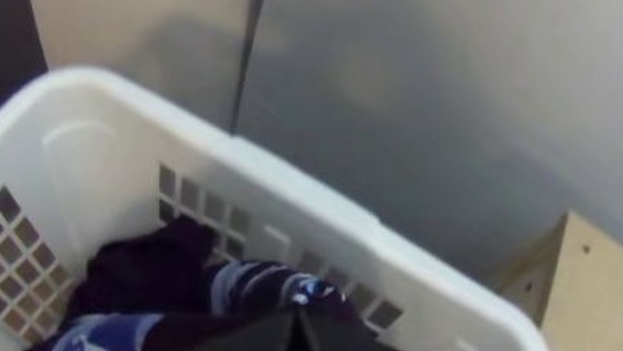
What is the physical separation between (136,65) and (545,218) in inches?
26.99

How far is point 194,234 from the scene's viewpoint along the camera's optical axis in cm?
36.8

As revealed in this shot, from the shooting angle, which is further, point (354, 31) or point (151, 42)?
point (151, 42)

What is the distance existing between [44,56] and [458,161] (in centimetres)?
92.5

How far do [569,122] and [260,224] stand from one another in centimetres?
33.0

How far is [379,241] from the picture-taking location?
305 millimetres

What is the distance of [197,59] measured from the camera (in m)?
0.690

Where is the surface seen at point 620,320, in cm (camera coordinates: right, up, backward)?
(25.0, -11.3, -31.6)

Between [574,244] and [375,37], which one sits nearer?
[574,244]

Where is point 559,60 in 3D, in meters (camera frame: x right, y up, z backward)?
(0.235, 0.111, -0.406)

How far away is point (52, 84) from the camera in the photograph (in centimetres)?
32.9

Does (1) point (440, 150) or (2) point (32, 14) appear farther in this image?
(2) point (32, 14)

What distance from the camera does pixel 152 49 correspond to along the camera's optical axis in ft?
2.400

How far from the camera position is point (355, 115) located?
599 mm

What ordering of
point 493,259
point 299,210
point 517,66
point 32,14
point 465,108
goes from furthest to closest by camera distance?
point 32,14
point 493,259
point 465,108
point 517,66
point 299,210

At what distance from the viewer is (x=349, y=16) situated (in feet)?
1.646

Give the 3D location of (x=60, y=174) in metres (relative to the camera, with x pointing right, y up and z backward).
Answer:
(-0.203, 0.003, -0.355)

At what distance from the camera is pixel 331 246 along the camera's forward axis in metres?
0.318

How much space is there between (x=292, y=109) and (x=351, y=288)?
368 mm

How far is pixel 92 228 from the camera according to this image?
0.402 metres

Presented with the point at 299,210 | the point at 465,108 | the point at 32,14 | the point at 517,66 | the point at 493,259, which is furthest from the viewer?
the point at 32,14

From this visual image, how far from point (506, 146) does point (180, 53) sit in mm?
484

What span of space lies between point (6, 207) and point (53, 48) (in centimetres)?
73.6
